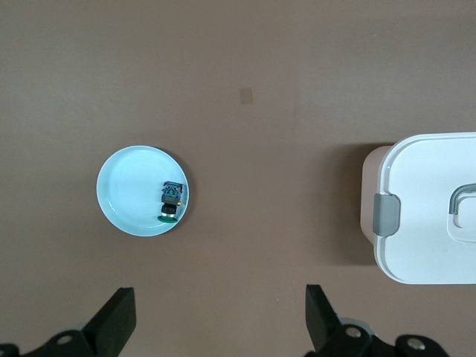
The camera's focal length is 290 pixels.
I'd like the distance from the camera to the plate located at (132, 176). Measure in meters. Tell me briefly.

Measured from the camera, the plate located at (132, 176) is 0.580 m away.

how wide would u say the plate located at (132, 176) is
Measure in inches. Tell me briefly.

Width-wise, the plate located at (132, 176) comes in at 7.1 in.

